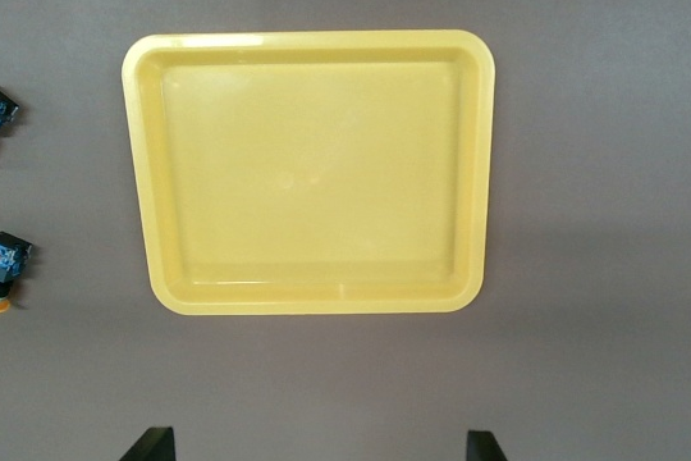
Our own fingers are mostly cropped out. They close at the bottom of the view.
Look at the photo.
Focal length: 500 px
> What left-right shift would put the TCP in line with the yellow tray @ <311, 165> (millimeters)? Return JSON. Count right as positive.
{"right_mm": -33}
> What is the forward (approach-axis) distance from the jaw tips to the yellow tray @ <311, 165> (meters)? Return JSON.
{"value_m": 0.341}
